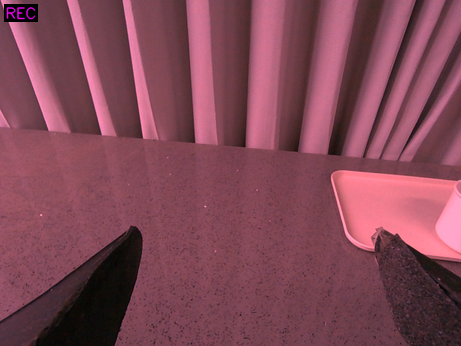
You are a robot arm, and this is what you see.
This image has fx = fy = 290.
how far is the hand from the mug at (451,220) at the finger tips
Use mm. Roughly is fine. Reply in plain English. About 427 mm.
